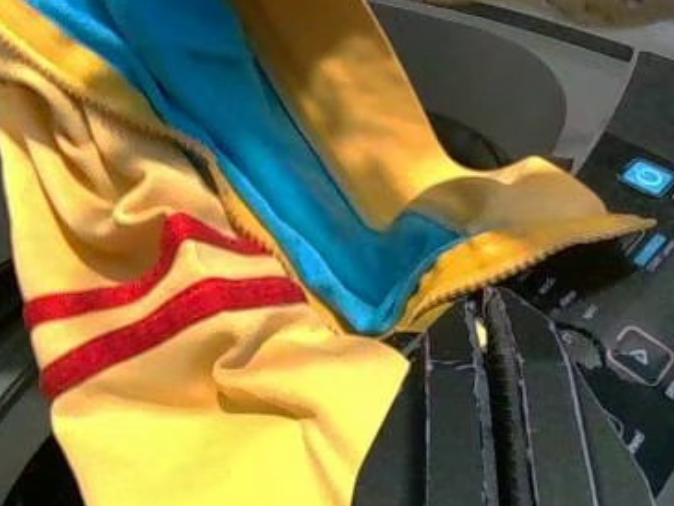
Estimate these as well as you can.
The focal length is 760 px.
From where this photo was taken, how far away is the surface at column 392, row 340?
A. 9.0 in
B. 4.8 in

A. 9.0 in

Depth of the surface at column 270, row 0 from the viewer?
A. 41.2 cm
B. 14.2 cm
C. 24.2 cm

C. 24.2 cm

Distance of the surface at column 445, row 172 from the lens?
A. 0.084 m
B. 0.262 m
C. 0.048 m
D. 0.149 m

B. 0.262 m

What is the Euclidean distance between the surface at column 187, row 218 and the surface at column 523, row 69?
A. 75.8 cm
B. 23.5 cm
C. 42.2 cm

B. 23.5 cm

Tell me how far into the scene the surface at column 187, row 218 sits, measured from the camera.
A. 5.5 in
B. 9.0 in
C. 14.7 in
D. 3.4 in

B. 9.0 in

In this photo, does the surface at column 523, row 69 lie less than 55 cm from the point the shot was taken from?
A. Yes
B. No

A. Yes

